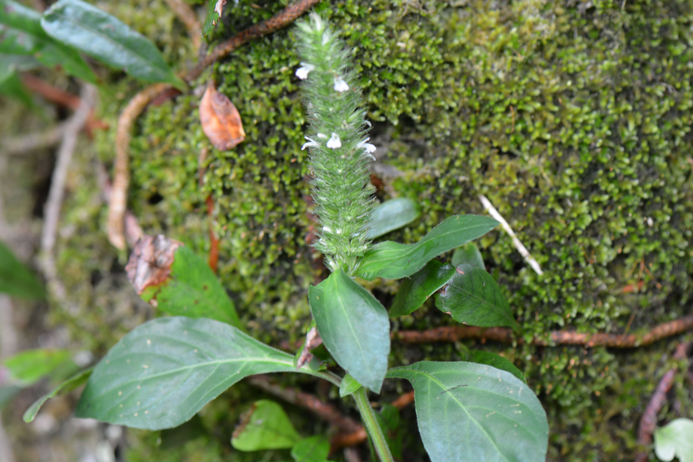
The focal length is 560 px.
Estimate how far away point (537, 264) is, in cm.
16.7
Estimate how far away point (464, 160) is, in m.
0.169
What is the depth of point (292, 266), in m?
0.177
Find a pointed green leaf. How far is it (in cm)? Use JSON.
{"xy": [172, 370], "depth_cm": 15.1}
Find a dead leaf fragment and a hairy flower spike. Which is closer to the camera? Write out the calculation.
Dead leaf fragment: at (220, 120), depth ≈ 17.2 cm
Hairy flower spike: at (339, 145), depth ≈ 12.4 cm
Comparison: 12.4 < 17.2
Answer: hairy flower spike
